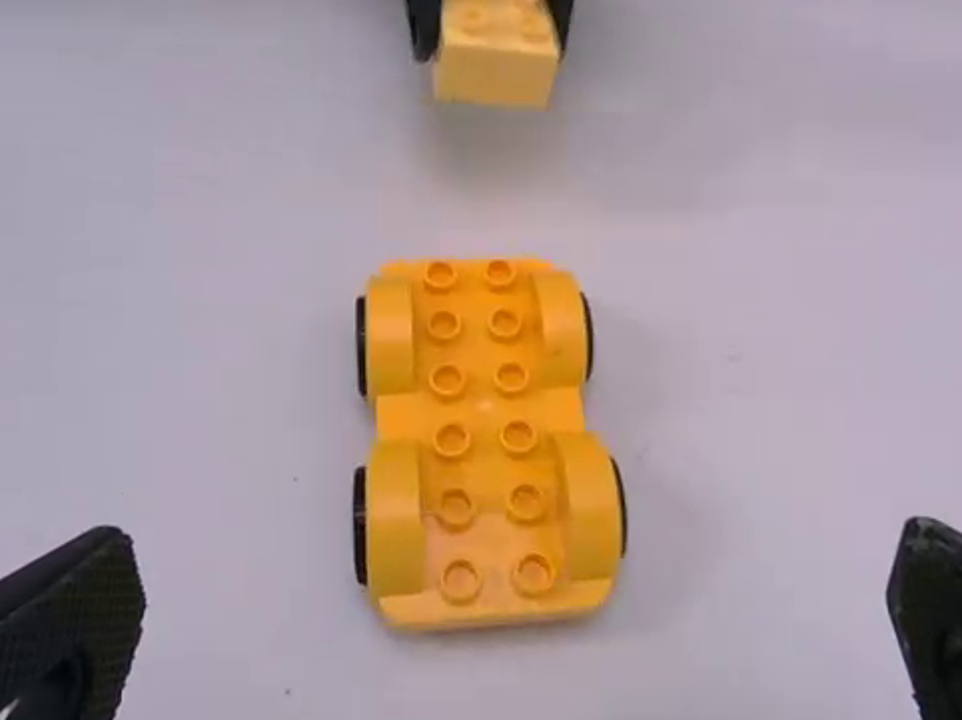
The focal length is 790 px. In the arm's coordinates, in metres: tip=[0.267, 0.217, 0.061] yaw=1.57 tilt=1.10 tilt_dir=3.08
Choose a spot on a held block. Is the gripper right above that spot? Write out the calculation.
Held block: pixel (499, 62)
Spot straight below the gripper: (466, 704)
Offset right in the picture ≈ 0.001 m
Offset up in the picture ≈ 0.144 m
Picture right, in the arm's axes = (cos(yaw), sin(yaw)) = (cos(1.57), sin(1.57)) = (0.001, 1.000)
Picture up, in the arm's axes = (-sin(yaw), cos(yaw)) = (-1.000, 0.001)
Move = offset right * picture right + offset up * picture up = 0.001 * (0.001, 1.000) + 0.144 * (-1.000, 0.001) = (-0.144, 0.001) m
Target = tip + move = (0.267, 0.217) + (-0.144, 0.001) = (0.123, 0.218) m
Distance to move = sqrt((-0.144)^2 + 0.001^2) = 0.144 m
Lined up (within 0.02 m)? 0.144 >= 0.02, so no
